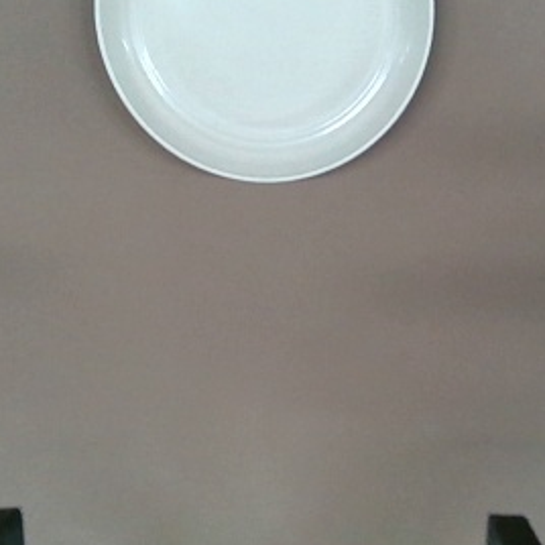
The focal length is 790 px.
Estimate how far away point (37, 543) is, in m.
0.633
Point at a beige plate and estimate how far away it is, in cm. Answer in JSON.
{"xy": [267, 7], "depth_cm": 47.6}
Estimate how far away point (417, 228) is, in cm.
53.5
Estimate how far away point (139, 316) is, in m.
0.558
